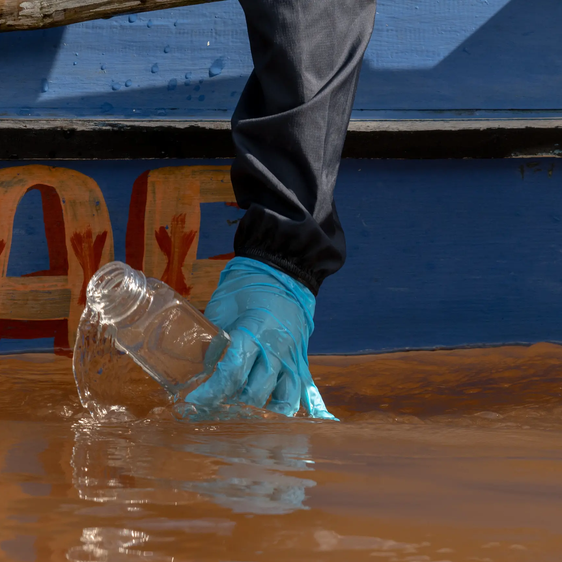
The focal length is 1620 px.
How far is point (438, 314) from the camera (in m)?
1.885
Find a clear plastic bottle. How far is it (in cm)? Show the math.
Location: (155, 327)
Endpoints: (95, 274), (209, 374)
Span in the image = sqrt((209 - 95)^2 + (374 - 274)^2) = 152 px
Actual span: about 15.2 cm
Depth = focal length * actual span / span in the image = 1620 * 15.2 / 152 = 162.0 cm
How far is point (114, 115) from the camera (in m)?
1.847
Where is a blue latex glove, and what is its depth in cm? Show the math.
Location: (262, 342)
Endpoints: (252, 259), (274, 412)
Span in the image = sqrt((274 - 252)^2 + (412 - 259)^2) = 155 px
Actual span: about 14.6 cm
Depth = focal length * actual span / span in the image = 1620 * 14.6 / 155 = 152.6 cm
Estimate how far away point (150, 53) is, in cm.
184.7
